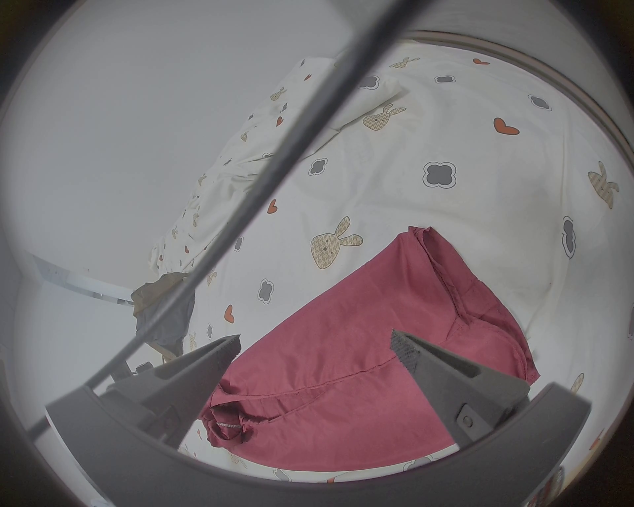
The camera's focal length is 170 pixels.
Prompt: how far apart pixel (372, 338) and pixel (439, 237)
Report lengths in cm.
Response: Roughly 13.0cm.

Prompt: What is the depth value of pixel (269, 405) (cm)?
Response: 22.1cm or so.

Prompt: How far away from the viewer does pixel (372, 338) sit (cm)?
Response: It's roughly 16.2cm from the lens.

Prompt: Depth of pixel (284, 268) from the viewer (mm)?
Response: Roughly 299mm.

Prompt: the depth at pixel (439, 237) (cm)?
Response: That's 16.1cm.

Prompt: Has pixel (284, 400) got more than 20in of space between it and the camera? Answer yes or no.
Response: no

